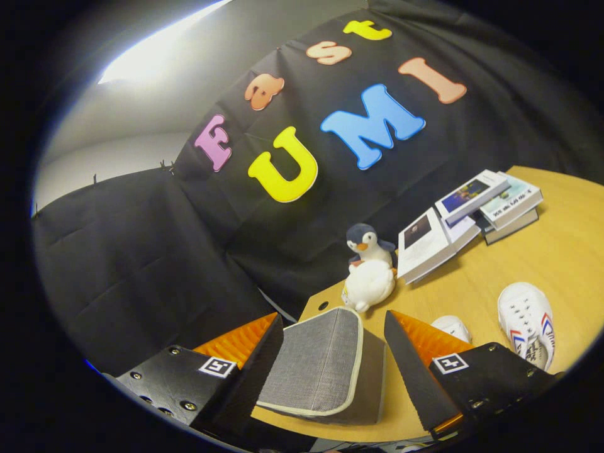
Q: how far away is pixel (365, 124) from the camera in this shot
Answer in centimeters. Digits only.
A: 71.8
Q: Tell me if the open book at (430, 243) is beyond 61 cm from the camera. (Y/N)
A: N
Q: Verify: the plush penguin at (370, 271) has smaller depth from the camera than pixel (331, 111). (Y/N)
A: Y
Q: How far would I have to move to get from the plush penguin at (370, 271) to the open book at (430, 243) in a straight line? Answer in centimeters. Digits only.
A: 19.3
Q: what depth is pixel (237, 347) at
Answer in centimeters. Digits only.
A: 9.4
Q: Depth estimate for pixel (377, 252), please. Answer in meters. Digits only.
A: 0.622
